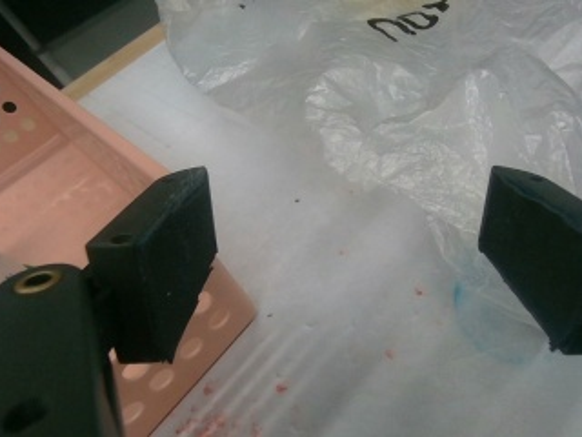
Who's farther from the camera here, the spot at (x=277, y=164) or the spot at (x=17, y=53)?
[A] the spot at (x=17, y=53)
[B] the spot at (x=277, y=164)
A
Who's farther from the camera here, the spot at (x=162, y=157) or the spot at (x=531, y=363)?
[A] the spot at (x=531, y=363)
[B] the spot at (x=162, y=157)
B
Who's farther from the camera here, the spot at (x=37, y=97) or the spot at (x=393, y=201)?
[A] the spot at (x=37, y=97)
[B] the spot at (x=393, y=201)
A
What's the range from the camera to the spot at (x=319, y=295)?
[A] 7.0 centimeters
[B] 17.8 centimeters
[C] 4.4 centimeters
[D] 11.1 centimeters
B
